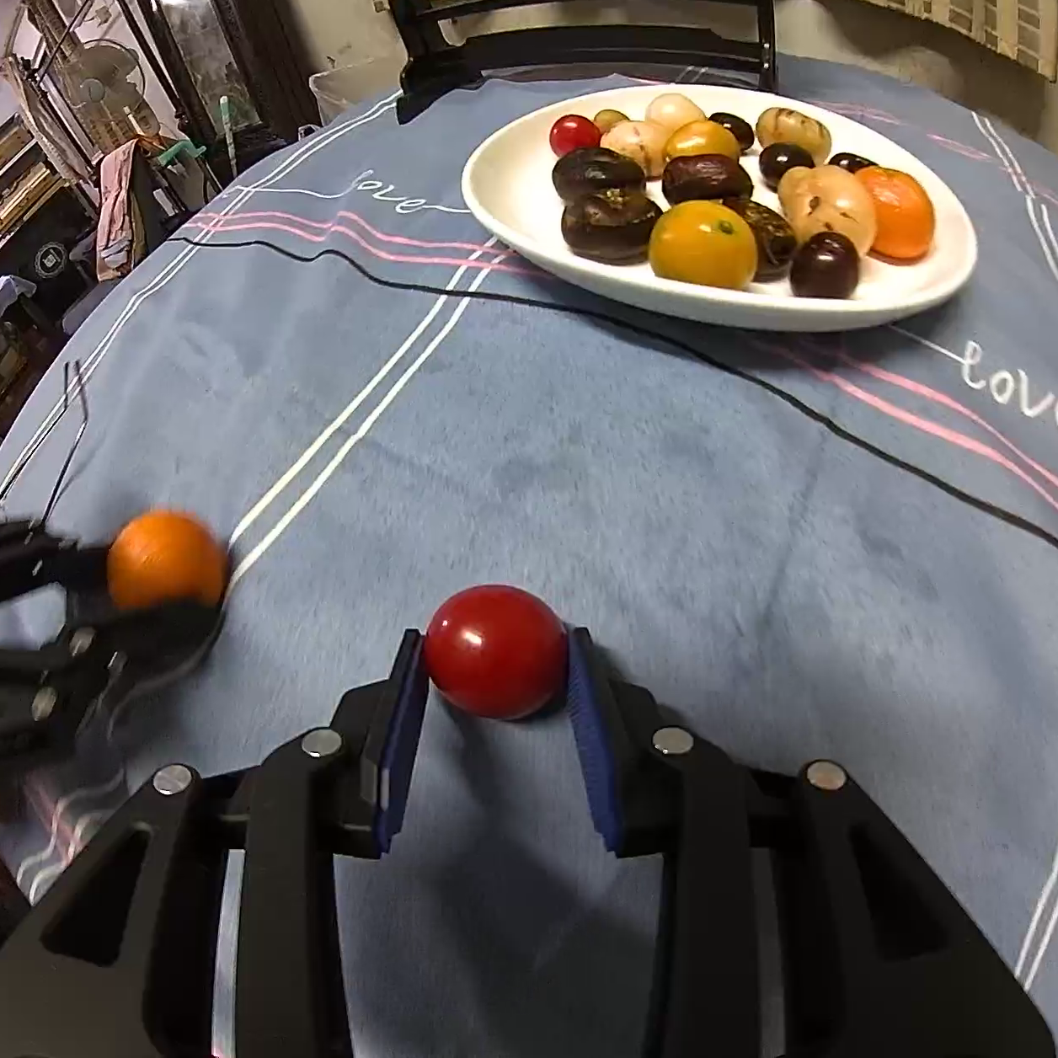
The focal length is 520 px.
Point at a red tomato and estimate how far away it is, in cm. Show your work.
Location: (494, 650)
Edge pixels: (423, 652), (567, 652)
Apparent size = 567 − 423 = 144 px
Physical size ≈ 3.2 cm
Distance from the camera = focal length × physical size ÷ apparent size = 520 × 3.2 ÷ 144 = 11.6 cm
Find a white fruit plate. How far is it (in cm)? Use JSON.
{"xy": [515, 191], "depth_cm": 23.0}
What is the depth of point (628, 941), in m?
0.089
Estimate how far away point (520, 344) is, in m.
0.194
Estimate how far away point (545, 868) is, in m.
0.104
